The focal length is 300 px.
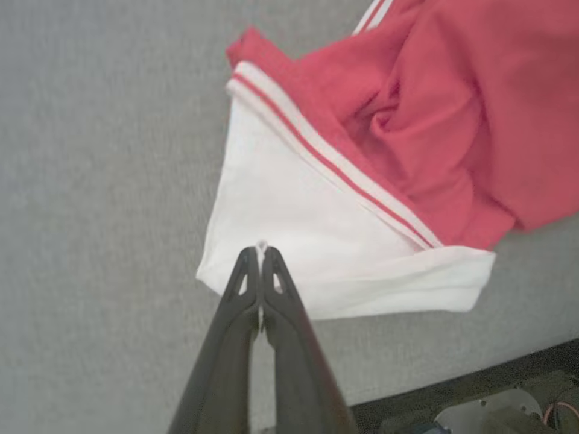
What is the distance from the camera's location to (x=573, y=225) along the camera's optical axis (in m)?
0.21

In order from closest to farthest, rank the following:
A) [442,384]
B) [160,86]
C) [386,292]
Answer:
1. [386,292]
2. [160,86]
3. [442,384]

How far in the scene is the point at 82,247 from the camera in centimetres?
16.3

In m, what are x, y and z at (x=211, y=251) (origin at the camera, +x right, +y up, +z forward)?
(-0.045, -0.019, 0.164)

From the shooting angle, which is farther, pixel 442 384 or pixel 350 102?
pixel 442 384

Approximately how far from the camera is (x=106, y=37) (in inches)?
6.96

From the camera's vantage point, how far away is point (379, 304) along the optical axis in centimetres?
15.6

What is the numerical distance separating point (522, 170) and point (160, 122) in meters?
0.22

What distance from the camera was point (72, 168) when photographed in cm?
16.6

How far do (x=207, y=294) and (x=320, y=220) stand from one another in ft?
0.26

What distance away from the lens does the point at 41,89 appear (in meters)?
0.17

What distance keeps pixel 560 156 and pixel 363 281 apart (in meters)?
0.15

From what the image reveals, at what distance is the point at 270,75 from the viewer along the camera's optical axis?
16.7 centimetres

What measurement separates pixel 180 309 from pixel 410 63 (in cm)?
19.0

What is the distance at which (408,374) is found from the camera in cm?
19.5

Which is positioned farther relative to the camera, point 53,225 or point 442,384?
point 442,384

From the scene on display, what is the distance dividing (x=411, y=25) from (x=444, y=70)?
0.03m

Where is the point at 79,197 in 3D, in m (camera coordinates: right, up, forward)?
(-0.126, 0.012, 0.165)

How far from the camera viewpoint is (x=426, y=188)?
0.18 metres

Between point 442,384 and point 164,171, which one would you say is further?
point 442,384

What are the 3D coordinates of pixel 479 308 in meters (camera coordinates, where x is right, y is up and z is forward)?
(0.124, -0.060, 0.200)

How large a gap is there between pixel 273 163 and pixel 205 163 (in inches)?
1.64

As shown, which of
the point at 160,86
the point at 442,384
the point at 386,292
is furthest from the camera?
the point at 442,384
